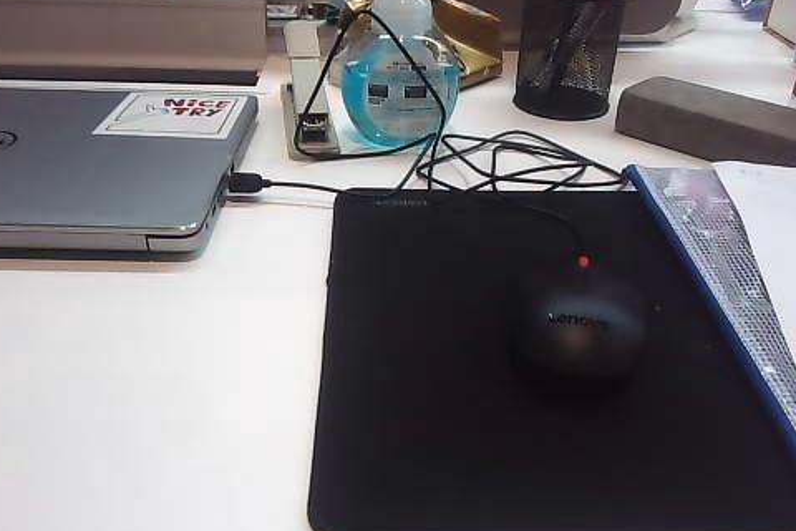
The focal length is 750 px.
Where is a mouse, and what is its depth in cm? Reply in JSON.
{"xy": [574, 317], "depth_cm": 33.3}
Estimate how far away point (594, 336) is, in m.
0.327
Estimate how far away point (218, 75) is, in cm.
71.6
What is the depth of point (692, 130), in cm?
57.0
